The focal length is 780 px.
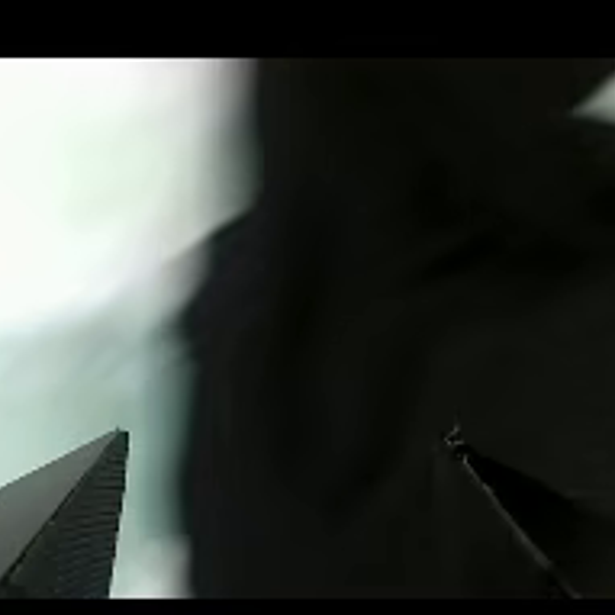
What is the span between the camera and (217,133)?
26.9 cm

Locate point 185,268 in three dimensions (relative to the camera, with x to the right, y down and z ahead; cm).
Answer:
(-4.4, -1.4, 27.6)

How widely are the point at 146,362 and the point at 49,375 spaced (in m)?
0.03

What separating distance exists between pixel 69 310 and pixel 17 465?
0.06 m

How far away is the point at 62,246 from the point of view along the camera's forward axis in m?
0.26

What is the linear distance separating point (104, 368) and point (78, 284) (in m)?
0.03

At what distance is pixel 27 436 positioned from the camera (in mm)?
268

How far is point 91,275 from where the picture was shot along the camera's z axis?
0.869ft

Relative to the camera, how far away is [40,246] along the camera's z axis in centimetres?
25.6

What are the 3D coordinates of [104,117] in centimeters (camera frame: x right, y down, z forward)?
(-6.6, -6.2, 25.5)

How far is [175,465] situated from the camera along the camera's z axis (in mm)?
280

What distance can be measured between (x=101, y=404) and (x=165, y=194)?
0.256 ft

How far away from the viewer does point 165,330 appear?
276 mm

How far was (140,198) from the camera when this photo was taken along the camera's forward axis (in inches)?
10.44

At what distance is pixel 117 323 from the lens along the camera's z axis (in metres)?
0.27

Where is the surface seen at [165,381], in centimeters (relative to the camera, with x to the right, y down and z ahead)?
(-5.1, 2.7, 27.9)

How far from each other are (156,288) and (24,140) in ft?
0.21
